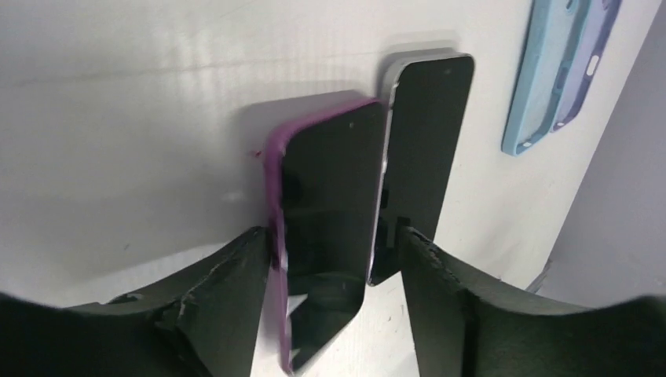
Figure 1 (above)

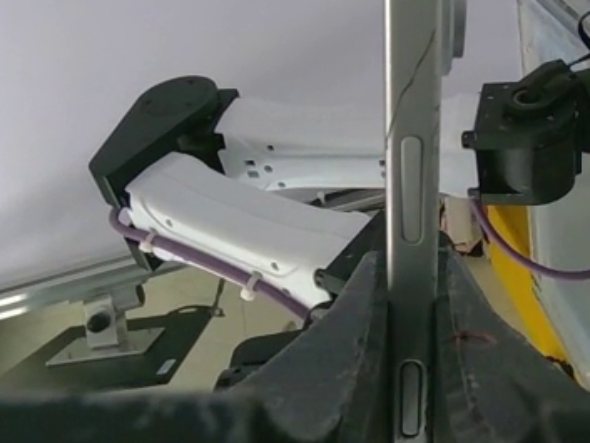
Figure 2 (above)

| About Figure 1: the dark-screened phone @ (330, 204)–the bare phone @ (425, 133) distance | 76 mm |
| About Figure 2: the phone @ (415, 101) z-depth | 95 mm |
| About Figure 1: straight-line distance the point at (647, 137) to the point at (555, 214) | 182 mm |
